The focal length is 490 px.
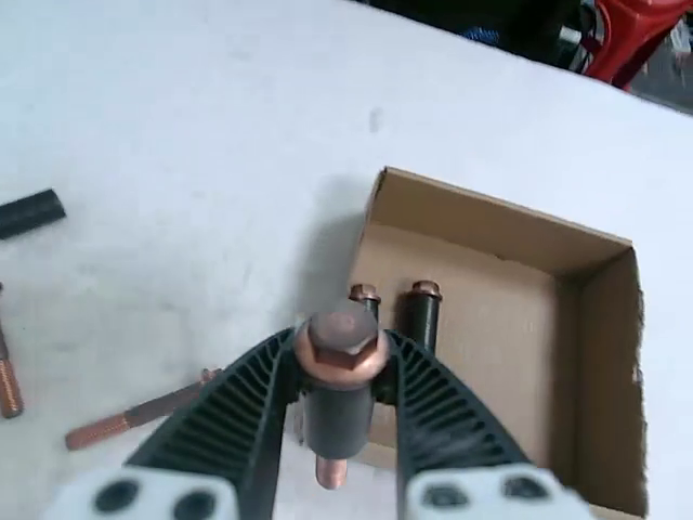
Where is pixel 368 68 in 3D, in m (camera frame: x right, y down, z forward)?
(0.012, -0.168, 0.429)

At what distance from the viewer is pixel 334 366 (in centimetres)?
11.5

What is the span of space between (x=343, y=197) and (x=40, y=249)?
0.638ft

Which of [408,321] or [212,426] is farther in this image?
[408,321]

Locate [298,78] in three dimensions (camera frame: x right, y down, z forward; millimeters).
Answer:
(-47, -150, 403)

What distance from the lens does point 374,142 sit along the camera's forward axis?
0.387m

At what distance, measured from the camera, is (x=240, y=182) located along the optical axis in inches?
13.40

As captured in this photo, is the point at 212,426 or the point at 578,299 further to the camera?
the point at 578,299

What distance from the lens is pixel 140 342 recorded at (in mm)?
276

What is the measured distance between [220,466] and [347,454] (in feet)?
0.200

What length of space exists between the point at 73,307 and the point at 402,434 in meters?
0.250

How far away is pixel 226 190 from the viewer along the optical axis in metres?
0.335

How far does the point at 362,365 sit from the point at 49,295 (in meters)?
0.239

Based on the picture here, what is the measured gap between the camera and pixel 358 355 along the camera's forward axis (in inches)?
4.43

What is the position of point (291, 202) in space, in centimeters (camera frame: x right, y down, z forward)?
(-4.5, -4.1, 34.4)

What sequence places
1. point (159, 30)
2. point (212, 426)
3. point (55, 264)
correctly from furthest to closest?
point (159, 30) > point (55, 264) > point (212, 426)

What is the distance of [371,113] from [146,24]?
0.199 meters

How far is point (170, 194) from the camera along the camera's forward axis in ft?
1.061

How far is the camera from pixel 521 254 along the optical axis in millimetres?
365

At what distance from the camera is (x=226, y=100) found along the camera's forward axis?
0.374 metres

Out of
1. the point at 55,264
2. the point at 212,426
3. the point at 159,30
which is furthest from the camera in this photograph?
the point at 159,30

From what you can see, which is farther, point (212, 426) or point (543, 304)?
point (543, 304)

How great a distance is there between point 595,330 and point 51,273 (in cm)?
34.9
